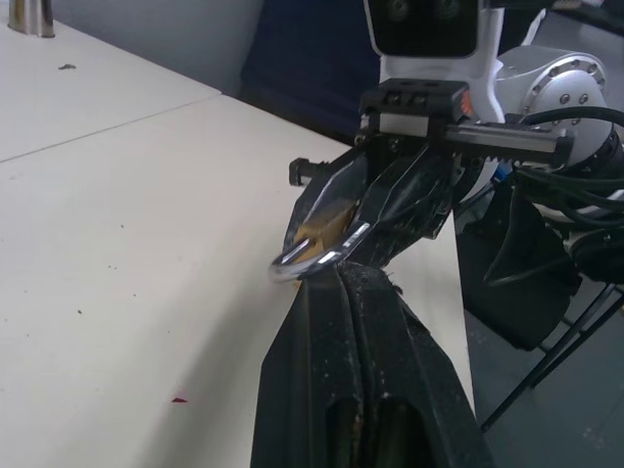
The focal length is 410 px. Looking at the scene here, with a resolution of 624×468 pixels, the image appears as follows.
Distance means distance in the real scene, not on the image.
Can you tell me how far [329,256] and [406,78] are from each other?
0.10m

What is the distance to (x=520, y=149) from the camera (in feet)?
0.44

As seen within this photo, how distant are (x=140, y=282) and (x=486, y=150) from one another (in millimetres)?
189

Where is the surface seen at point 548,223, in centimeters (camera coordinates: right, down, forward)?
(17.1, -0.8, 29.1)

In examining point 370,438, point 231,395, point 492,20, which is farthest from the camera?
point 231,395

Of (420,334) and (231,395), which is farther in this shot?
(231,395)

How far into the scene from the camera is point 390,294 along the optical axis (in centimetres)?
7.6

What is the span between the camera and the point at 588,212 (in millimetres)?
255

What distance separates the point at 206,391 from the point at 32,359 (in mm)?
77

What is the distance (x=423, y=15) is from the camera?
0.14 metres

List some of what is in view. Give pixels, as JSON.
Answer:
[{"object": "silver shackle", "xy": [330, 256]}]

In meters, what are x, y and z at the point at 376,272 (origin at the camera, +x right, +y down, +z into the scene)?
(0.013, 0.008, 0.084)

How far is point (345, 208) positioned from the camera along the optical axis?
0.12 m

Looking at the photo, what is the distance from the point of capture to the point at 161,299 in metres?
0.22

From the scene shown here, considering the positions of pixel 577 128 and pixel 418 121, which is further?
pixel 577 128

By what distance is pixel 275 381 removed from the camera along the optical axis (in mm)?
64

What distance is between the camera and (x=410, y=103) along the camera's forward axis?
0.15 m

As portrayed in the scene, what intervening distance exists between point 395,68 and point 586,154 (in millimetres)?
139
